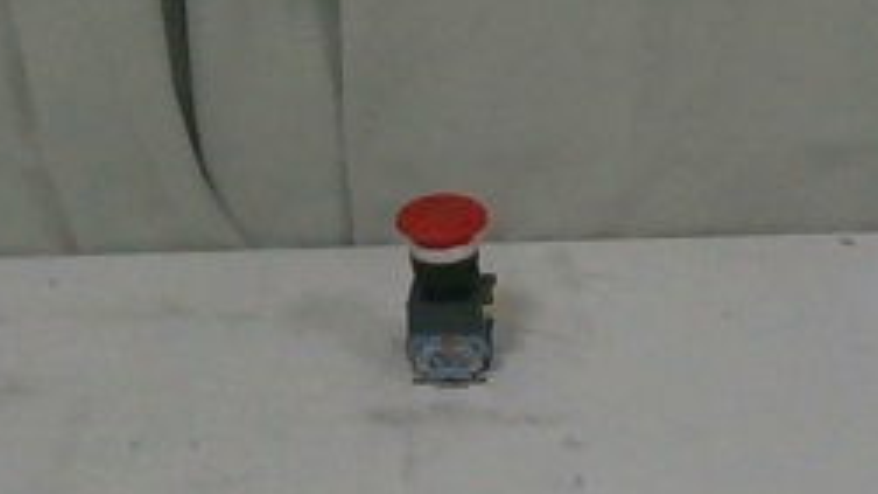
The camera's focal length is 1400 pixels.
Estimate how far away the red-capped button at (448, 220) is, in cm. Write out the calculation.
Physical span ≈ 3.8 cm
Edge pixels: (397, 220), (487, 220)
Apparent span = 487 - 397 = 90 px
Depth = focal length · physical span / apparent span = 1400 · 3.8 / 90 = 59.1 cm
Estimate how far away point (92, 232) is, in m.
0.710
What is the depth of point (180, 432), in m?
0.582
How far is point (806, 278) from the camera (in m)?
0.679
